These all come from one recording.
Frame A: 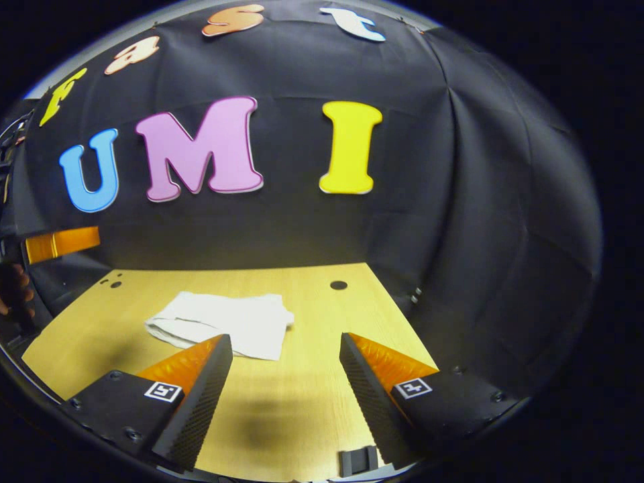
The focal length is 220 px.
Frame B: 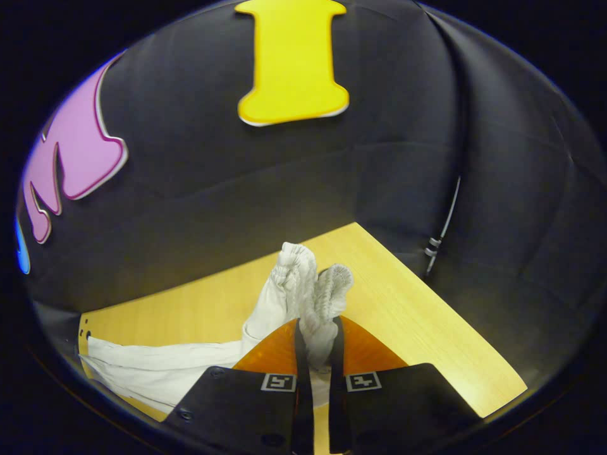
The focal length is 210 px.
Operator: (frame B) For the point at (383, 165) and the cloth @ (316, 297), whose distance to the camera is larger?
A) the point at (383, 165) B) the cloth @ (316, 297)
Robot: A
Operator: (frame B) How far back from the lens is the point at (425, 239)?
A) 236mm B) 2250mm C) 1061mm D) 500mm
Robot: D
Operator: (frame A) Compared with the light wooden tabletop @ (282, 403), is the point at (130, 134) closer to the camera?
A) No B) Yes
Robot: A
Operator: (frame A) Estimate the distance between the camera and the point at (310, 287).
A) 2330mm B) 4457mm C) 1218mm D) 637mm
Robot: D
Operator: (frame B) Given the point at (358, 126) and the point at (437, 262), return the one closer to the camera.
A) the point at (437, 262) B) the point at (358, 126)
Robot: B
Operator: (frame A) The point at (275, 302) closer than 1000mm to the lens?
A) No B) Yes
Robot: B
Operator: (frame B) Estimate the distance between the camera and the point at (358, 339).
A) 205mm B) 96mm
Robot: B
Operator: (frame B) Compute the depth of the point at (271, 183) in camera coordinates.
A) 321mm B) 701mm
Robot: A
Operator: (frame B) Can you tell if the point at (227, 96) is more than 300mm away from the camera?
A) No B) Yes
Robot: A
